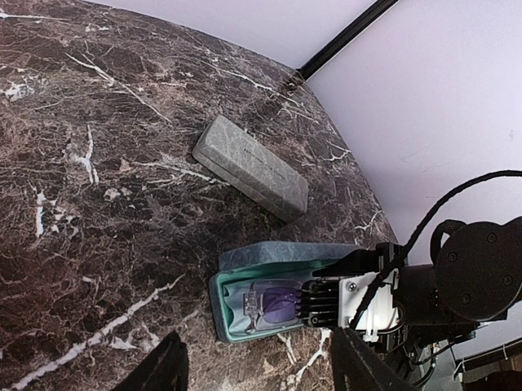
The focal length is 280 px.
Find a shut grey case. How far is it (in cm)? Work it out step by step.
Location: (251, 167)
Edge pixels: (203, 133), (307, 208)
Size in the image = √((307 - 203)² + (208 - 133)²) = 128 px
Actual size ≈ 16.1 cm
Depth = focal length × actual size / size in the image = 280 × 16.1 / 128 = 35.2 cm
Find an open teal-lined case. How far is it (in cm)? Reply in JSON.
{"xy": [232, 322], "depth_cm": 23.5}
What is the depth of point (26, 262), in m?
0.15
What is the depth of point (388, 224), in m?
0.63
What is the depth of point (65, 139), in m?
0.22
